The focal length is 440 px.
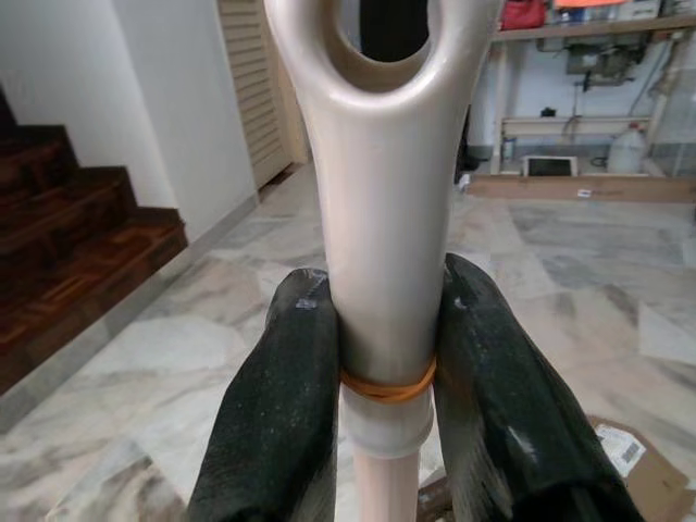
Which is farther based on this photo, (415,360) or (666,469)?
(666,469)

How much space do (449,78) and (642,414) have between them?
1178 millimetres

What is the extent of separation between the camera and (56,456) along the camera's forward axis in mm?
1042

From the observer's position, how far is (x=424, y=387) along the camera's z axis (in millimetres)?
87

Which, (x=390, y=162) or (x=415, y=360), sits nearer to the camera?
(x=390, y=162)

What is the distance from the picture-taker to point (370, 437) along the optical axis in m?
0.099

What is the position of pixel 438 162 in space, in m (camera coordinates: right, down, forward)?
(0.013, -0.015, 0.065)

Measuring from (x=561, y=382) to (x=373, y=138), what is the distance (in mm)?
47

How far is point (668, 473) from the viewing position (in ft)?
2.799

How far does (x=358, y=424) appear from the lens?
97mm

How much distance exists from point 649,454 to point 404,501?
38.95 inches

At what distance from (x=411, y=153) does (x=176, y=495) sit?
1077 millimetres

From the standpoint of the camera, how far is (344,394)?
0.092m

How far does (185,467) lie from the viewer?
0.985m

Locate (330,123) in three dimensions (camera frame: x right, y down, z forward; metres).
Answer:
(-0.003, -0.019, 0.062)

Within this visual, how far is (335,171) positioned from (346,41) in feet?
0.058

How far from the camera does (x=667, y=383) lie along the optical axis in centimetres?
104.9

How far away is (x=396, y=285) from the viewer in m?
0.071

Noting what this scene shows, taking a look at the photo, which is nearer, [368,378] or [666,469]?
[368,378]

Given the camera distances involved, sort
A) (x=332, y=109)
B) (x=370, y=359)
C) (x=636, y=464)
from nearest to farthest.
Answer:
1. (x=332, y=109)
2. (x=370, y=359)
3. (x=636, y=464)

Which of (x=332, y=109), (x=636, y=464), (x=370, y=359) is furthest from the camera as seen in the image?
(x=636, y=464)

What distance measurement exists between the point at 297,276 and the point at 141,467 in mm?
1104

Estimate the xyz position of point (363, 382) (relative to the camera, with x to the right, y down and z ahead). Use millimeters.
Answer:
(3, 23, 85)
